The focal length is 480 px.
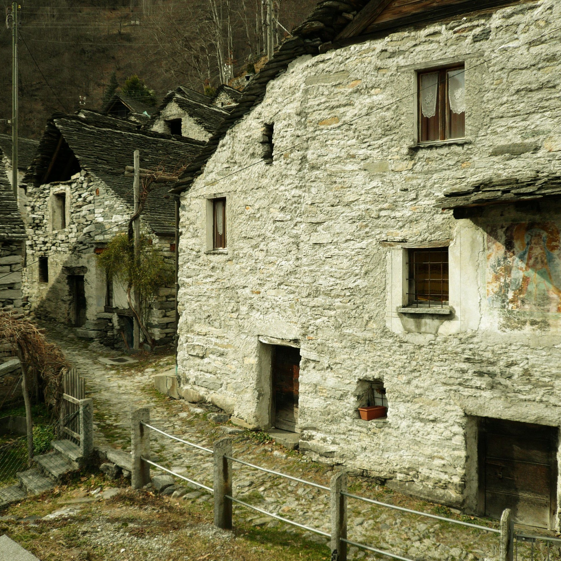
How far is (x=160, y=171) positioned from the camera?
14.9 m

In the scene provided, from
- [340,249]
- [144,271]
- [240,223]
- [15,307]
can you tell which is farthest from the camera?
[144,271]

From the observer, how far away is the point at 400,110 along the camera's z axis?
21.1ft

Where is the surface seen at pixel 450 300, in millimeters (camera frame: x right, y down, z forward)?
(2188, 258, 6141)

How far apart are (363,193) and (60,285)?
525 inches

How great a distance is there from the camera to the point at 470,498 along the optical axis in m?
6.07

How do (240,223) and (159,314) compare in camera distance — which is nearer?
(240,223)

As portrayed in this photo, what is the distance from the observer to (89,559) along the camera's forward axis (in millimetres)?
4762

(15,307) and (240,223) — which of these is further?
(15,307)

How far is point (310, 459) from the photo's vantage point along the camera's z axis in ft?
24.2

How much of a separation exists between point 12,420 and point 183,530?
17.8 ft

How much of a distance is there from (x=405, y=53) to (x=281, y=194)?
2754 millimetres

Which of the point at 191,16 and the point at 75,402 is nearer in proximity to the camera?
the point at 75,402

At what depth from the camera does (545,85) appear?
5.50 metres

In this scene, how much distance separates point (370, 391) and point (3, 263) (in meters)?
8.30

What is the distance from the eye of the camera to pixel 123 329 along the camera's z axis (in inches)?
586

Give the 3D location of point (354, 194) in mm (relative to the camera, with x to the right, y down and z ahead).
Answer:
(1067, -1242, 6906)

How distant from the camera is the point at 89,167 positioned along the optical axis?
49.3 feet

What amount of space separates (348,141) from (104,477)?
238 inches

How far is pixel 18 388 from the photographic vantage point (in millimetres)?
9938

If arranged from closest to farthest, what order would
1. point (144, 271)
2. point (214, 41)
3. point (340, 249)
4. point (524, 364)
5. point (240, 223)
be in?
point (524, 364)
point (340, 249)
point (240, 223)
point (144, 271)
point (214, 41)

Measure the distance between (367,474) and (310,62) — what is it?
6.17 meters

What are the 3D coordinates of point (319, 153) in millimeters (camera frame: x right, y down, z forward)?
(595, -1936, 7254)
